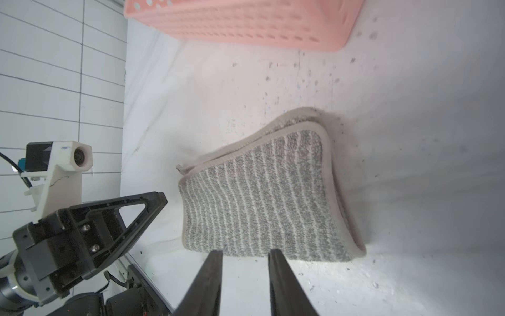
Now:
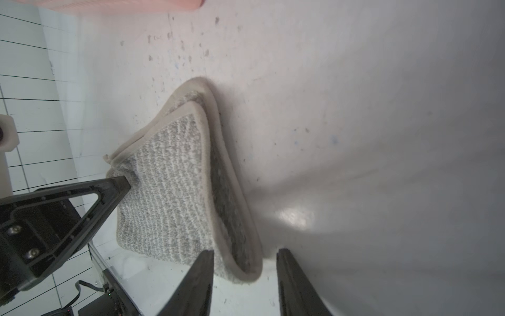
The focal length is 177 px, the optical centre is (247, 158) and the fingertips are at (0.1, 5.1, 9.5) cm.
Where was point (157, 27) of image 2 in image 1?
[283, 58]
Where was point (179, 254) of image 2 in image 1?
[270, 246]
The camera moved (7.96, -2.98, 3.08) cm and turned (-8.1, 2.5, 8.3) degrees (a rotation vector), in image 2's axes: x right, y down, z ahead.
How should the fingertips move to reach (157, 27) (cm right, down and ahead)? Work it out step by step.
Same point in image 1: (283, 58)
Lens distortion: small
Corrected for the turn = (283, 58) rotated by (8.1, -2.5, -8.3) degrees = (260, 19)
Parallax in x = 260 - 157 = 103 px
Pixels from centre = 260 - 247 = 13 px
Depth = (focal length · move right - pixels from centre · move ahead) / parallax = (177 · 7.96 - 13 · 3.08) / 103 = (1408.92 - 40.04) / 103 = 1368.88 / 103 = 13.3 cm
Right of the camera ≈ -6.7 cm
Down from the camera ≈ -9.2 cm
From the fingertips = (right, down, depth) - fingertips = (-6.7, -9.2, 13.3) - (0.1, 5.1, 9.5) = (-6.8, -14.3, 3.8) cm
Between the fingers? no
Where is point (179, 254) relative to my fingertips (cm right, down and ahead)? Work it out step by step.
Same point in image 1: (270, 246)
Lens distortion: small
Corrected for the turn = (270, 246) rotated by (8.1, -2.5, -8.3) degrees = (271, 213)
Parallax in x = 271 - 179 = 92 px
Pixels from centre = 271 - 247 = 24 px
Depth = (focal length · move right - pixels from centre · move ahead) / parallax = (177 · 7.96 - 24 · 3.08) / 92 = (1408.92 - 73.92) / 92 = 1335 / 92 = 14.5 cm
Right of the camera ≈ -5.6 cm
Down from the camera ≈ 7.3 cm
From the fingertips = (right, down, depth) - fingertips = (-5.6, 7.3, 14.5) - (0.1, 5.1, 9.5) = (-5.7, 2.2, 5.0) cm
Between the fingers? no
